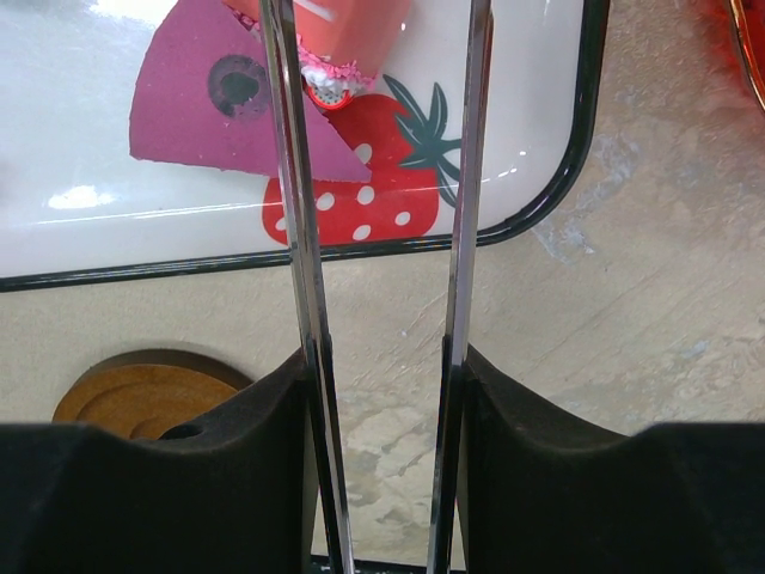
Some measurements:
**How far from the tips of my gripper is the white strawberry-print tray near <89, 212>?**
Estimated at 13.2cm.

